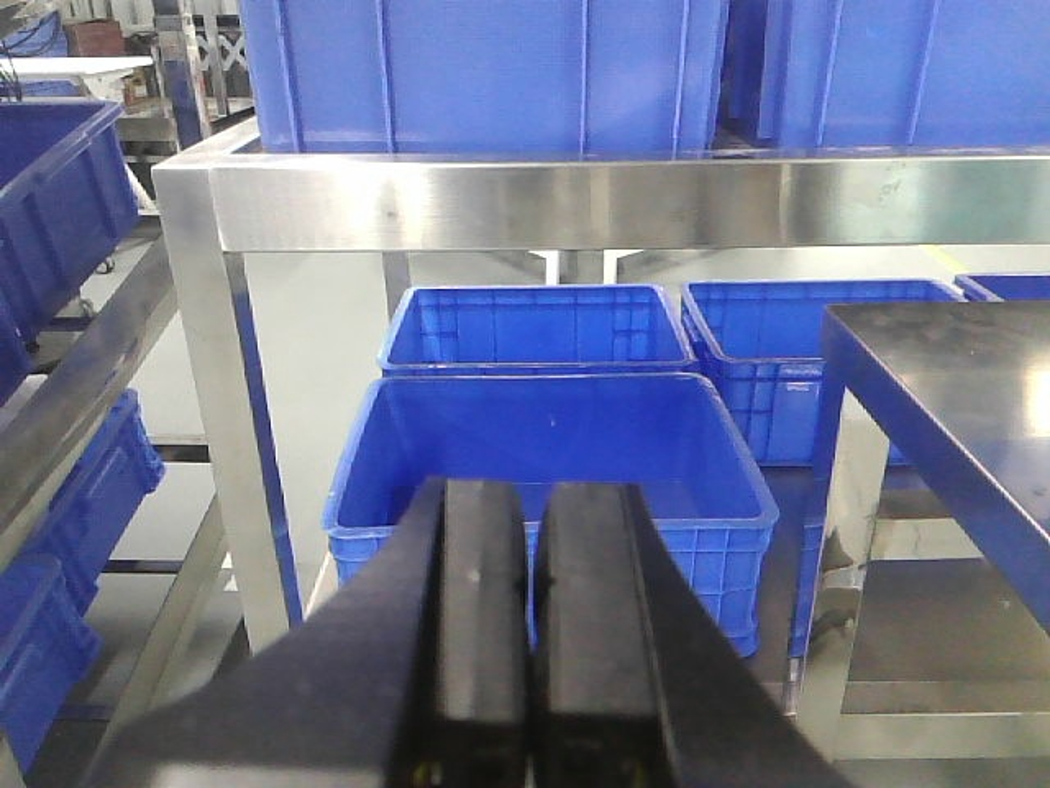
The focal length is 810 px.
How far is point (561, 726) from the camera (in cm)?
7.3
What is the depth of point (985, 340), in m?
0.531
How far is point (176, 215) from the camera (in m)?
0.548
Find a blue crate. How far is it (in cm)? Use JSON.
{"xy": [607, 327], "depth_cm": 137.1}
